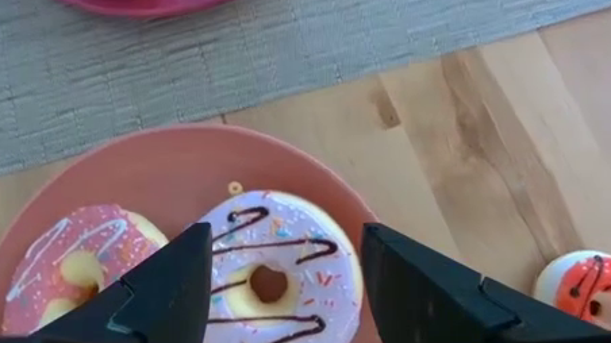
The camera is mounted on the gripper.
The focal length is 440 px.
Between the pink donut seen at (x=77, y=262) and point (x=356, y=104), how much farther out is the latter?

Estimated 0.062m.

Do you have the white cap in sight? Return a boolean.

False

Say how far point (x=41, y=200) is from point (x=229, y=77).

Estimated: 0.115m.

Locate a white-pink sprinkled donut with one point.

(x=276, y=280)

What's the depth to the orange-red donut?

Close to 0.210m.

